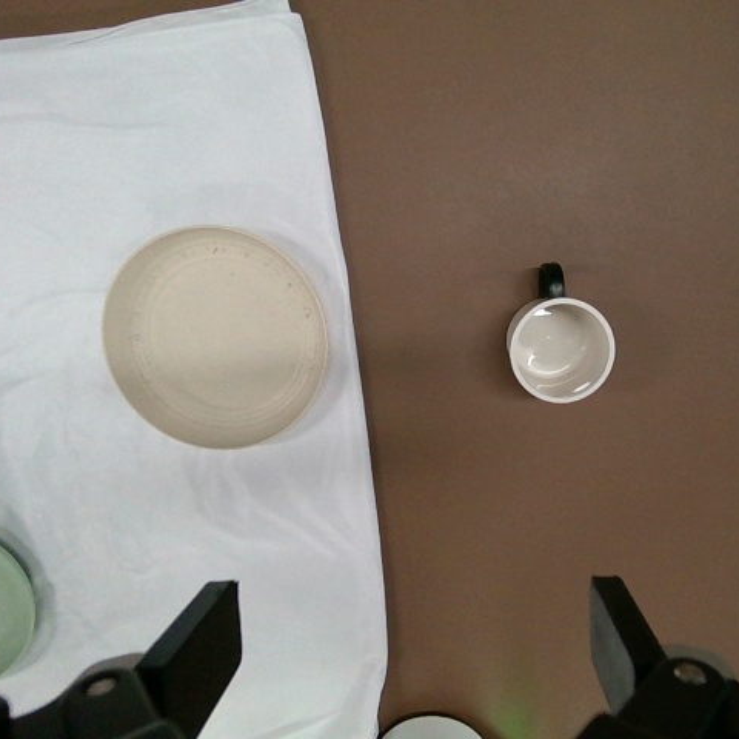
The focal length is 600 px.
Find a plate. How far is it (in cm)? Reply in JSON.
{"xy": [213, 322], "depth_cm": 60.7}
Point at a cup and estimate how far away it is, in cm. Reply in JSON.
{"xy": [559, 337], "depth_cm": 61.6}
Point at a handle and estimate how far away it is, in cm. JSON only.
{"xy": [551, 276], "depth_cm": 56.5}
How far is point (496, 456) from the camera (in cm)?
64.5
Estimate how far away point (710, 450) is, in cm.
64.3
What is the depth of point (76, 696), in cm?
10.1
